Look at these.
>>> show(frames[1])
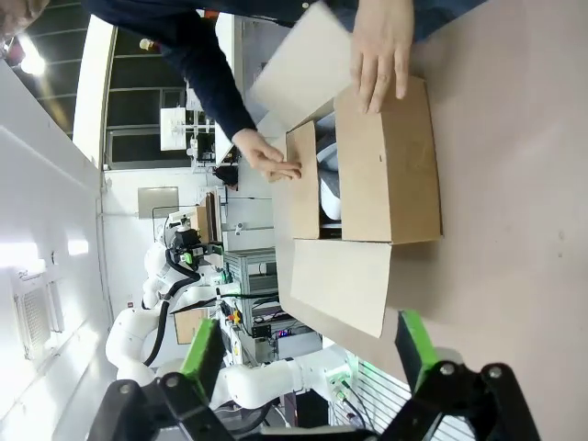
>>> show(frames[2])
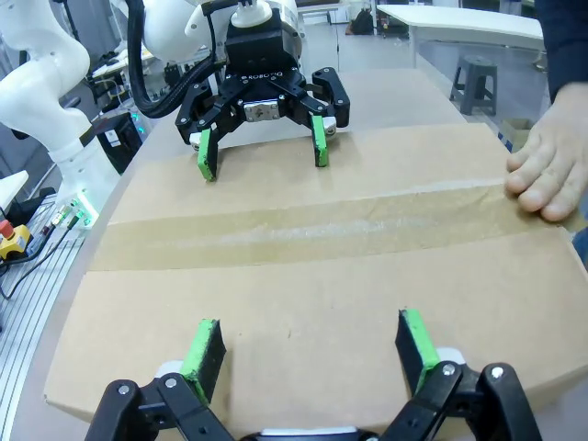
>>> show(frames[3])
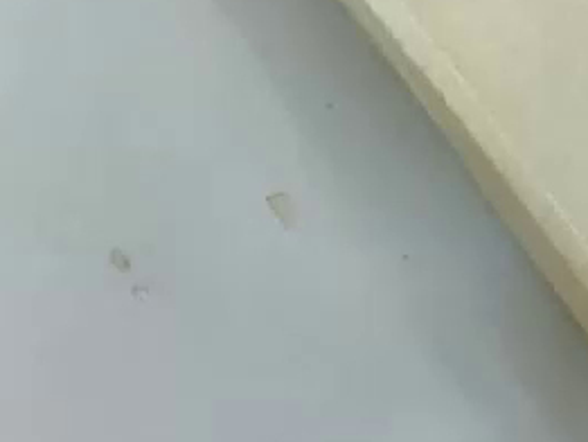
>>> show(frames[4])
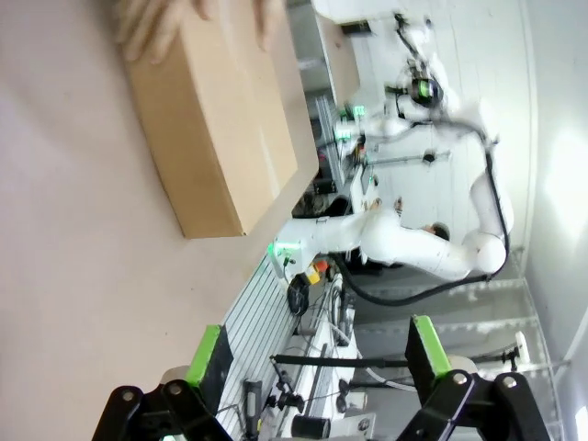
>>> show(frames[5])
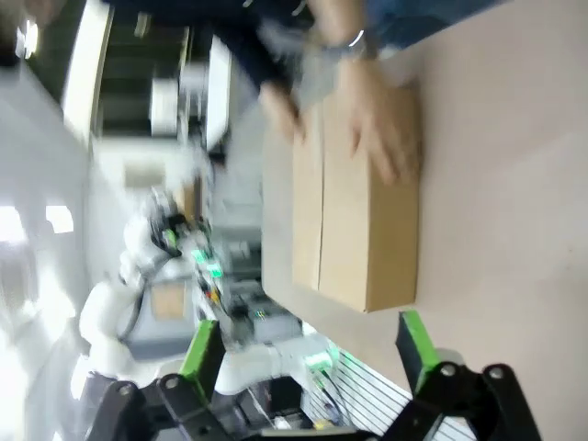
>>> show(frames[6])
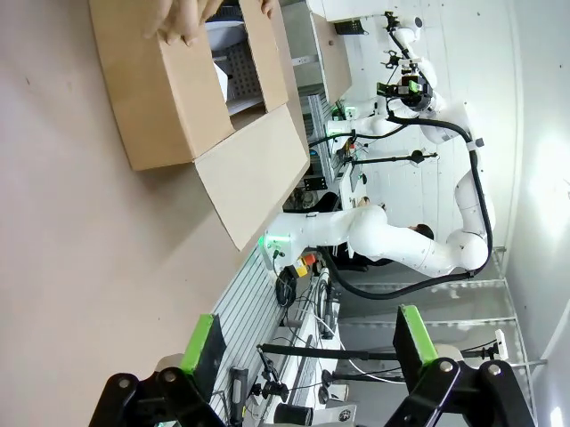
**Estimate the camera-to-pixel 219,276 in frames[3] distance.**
Roughly 264 mm

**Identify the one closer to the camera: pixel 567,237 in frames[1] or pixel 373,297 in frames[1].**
Pixel 567,237 in frames[1]

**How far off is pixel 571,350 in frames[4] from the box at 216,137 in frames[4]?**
Roughly 3338 mm

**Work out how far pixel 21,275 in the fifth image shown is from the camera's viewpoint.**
Roughly 2385 mm

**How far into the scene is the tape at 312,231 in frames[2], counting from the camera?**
Roughly 199 mm

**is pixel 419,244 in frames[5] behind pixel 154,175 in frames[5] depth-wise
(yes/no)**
No

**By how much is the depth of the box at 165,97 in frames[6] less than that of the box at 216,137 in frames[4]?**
74 mm

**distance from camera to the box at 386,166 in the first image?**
Roughly 416 mm

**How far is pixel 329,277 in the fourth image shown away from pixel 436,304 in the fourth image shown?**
Roughly 2561 mm

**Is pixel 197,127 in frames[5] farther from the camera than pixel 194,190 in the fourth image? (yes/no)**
Yes

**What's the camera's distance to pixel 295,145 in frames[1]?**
Roughly 681 mm

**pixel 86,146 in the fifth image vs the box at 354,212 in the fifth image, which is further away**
Pixel 86,146 in the fifth image

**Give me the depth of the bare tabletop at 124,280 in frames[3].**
Roughly 274 mm

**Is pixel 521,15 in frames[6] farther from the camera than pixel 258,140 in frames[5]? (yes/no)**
No

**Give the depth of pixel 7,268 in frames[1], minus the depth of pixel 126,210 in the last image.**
1569 mm

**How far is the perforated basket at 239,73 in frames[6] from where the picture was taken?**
Roughly 581 mm

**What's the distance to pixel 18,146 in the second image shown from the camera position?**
Roughly 2270 mm

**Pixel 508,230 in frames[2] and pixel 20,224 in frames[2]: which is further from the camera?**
Pixel 20,224 in frames[2]

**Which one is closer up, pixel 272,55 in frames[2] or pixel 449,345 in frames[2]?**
Pixel 449,345 in frames[2]

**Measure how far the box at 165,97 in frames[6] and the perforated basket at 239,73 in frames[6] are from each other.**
Roughly 312 mm

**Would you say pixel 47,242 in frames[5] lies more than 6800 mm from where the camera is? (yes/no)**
No

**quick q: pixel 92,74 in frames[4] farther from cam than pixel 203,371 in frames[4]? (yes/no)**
Yes

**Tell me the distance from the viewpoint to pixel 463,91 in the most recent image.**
Roughly 2559 mm

